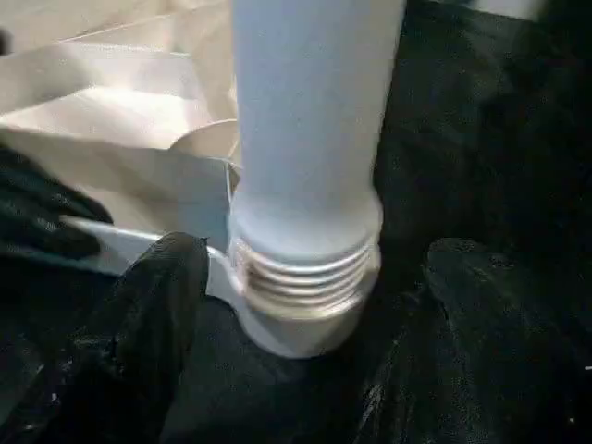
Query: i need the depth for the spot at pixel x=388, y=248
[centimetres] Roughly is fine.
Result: 18 centimetres
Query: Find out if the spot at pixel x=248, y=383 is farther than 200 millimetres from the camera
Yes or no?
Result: No
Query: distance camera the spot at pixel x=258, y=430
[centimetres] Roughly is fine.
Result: 13 centimetres
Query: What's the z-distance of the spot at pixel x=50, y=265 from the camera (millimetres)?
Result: 176 millimetres
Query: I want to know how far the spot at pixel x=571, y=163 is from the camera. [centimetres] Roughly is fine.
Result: 22 centimetres
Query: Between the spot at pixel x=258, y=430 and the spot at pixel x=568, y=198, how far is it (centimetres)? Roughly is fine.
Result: 20 centimetres
